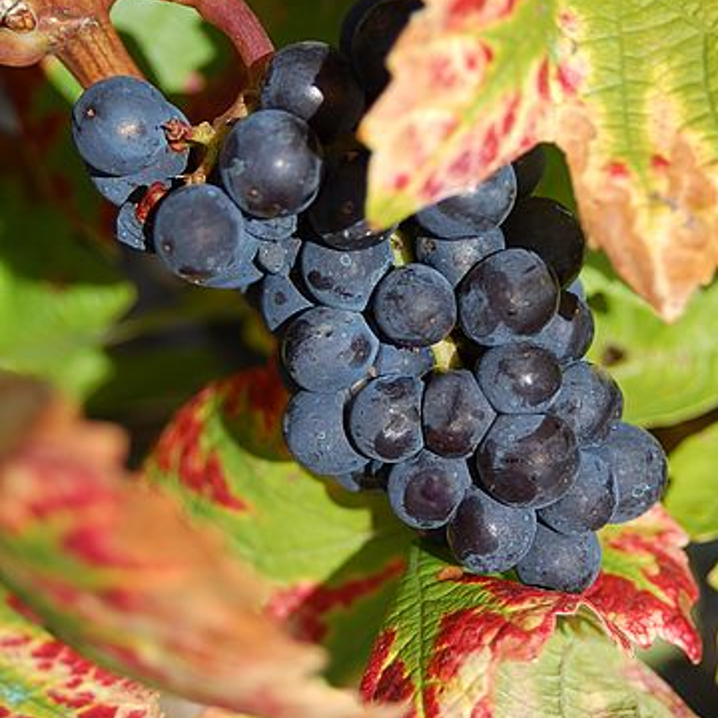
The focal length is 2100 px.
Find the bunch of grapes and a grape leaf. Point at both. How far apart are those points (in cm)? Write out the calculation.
Bunch of grapes: at (391, 310), depth: about 30.2 cm
Grape leaf: at (499, 629), depth: about 32.3 cm
Difference in the image plane: about 5.2 cm
Depth difference = 32.3 - 30.2 = 2.1 cm
Total distance = sqrt(difference in the image plane^2 + depth difference^2) = sqrt(5.2^2 + 2.1^2) = 5.6 cm
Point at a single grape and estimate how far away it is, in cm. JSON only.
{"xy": [272, 164], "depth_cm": 28.7}
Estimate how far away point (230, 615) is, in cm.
24.6
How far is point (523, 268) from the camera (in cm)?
30.3
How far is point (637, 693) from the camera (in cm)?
37.0
